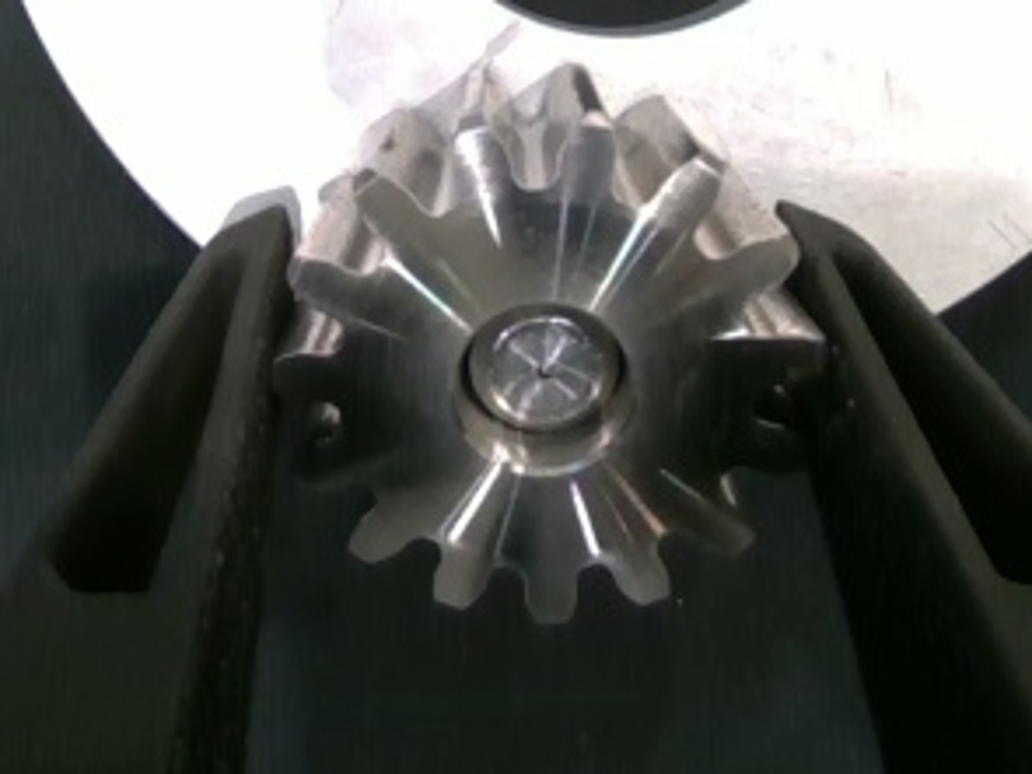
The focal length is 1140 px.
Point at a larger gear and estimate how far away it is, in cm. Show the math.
Pixel: (536, 383)
Edge pixels: (302, 255), (766, 433)
Span in the image = √((766 − 302)² + (433 − 255)²) = 497 px
Physical span ≈ 4.5 cm
Distance from the camera = focal length × physical span / span in the image = 1140 × 4.5 / 497 = 10.3 cm
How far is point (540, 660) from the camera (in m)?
0.16
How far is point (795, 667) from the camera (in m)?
0.16
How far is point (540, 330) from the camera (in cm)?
10.0
